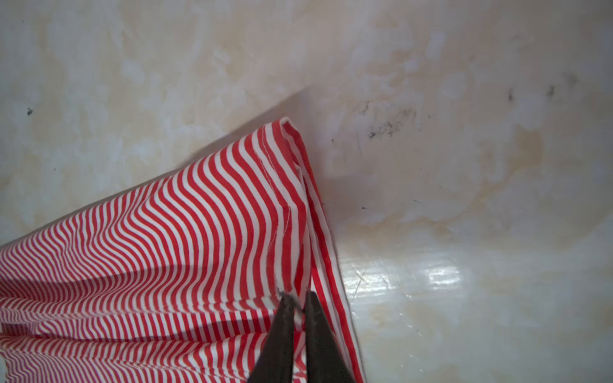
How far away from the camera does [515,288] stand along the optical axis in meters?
0.112

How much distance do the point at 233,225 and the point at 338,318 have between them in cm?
8.9

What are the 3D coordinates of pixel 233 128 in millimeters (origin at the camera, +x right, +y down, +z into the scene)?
(-45, -36, 149)

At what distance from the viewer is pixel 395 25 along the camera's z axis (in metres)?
0.116

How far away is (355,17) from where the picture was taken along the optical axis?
0.121 metres

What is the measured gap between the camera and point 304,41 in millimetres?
130

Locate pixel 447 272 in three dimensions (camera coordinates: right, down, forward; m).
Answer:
(0.083, 0.047, 0.120)

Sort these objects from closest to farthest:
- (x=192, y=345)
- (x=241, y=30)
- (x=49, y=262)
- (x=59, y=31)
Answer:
(x=241, y=30)
(x=192, y=345)
(x=59, y=31)
(x=49, y=262)

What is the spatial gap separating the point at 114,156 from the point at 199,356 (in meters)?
0.167

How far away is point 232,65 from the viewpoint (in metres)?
0.145

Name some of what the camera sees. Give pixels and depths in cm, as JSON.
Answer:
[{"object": "hem", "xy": [268, 166], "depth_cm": 13.0}]

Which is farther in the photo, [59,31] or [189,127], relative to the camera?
[59,31]

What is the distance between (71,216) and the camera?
0.678 ft

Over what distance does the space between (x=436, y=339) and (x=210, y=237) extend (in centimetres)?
15.5

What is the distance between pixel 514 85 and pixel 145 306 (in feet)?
0.890

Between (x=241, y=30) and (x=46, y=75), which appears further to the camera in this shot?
(x=46, y=75)

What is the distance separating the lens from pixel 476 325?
0.389 ft

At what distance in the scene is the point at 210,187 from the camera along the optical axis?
0.145 metres
